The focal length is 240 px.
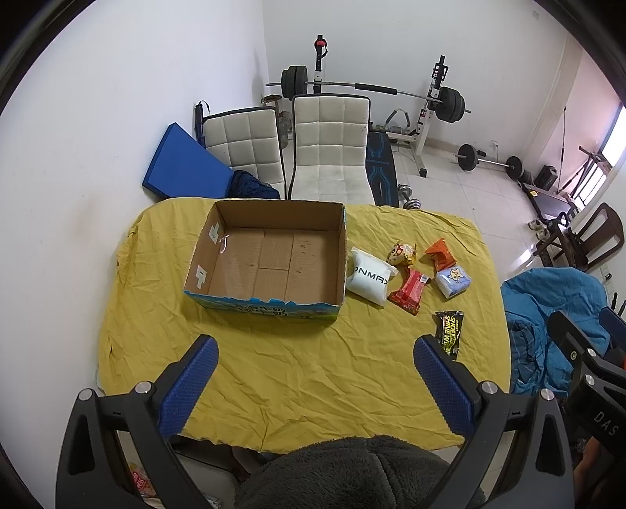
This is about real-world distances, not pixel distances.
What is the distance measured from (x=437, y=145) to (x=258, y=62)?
1938 millimetres

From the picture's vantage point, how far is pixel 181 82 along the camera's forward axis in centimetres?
67.4

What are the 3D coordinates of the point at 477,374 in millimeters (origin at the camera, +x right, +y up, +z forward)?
(394, -268, 441)

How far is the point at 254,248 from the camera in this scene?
1.998ft

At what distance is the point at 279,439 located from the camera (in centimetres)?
39.0

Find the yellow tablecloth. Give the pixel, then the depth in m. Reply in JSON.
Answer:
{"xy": [294, 371], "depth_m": 0.464}

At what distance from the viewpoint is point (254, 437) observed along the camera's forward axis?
0.39m

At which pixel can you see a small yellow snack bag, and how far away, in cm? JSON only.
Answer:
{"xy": [402, 253], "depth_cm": 57.0}

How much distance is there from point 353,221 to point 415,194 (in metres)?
1.37

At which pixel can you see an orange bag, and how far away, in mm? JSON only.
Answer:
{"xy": [439, 255], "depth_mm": 576}

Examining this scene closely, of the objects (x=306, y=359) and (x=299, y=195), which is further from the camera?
(x=299, y=195)

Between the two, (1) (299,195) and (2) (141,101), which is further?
(1) (299,195)

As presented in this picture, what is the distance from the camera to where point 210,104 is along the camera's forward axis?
37.51 inches

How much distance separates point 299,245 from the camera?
0.61m

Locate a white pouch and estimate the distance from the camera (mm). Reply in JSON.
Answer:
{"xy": [370, 277], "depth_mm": 528}

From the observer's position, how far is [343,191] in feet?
3.78

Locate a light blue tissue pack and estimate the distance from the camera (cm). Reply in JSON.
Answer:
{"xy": [452, 281], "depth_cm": 53.7}

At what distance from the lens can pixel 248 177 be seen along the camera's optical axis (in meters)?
1.09

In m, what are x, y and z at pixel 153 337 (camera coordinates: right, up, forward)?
(-0.401, -0.179, 0.474)

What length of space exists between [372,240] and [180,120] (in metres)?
0.92

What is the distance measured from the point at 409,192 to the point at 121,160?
1.75 m

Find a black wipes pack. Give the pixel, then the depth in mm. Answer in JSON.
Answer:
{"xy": [449, 333], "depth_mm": 481}

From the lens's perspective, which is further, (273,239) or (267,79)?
(267,79)
